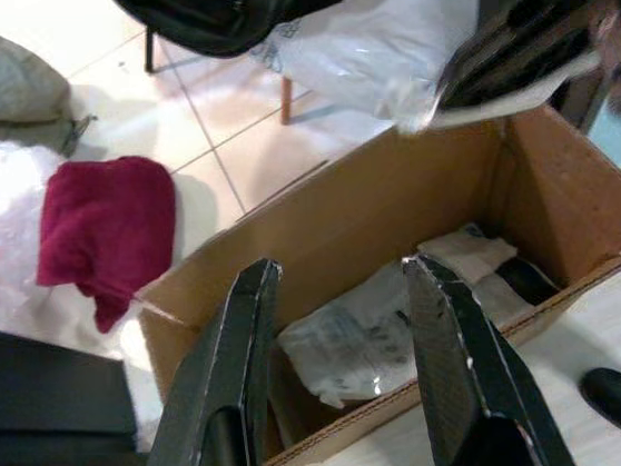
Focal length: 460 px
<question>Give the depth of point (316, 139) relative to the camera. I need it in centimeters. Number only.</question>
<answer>100.3</answer>
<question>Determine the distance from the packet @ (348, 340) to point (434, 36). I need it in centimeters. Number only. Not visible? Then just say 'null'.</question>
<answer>46.0</answer>
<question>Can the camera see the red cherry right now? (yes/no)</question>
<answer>no</answer>
